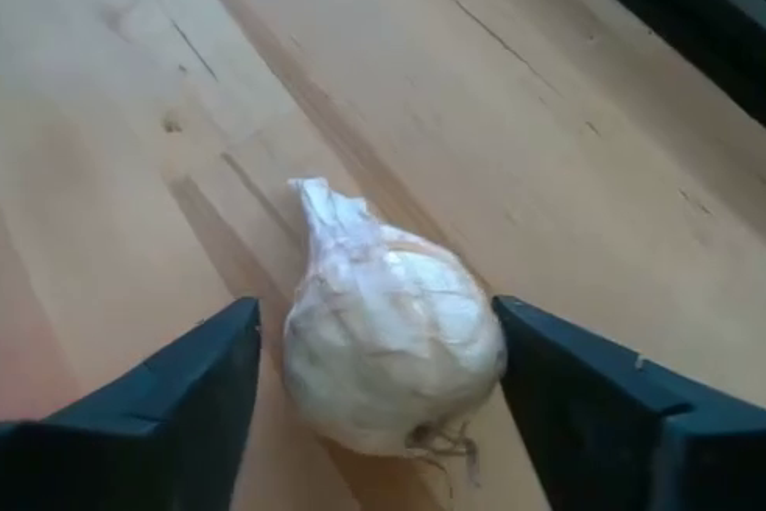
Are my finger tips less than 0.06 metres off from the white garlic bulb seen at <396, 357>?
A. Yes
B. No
A
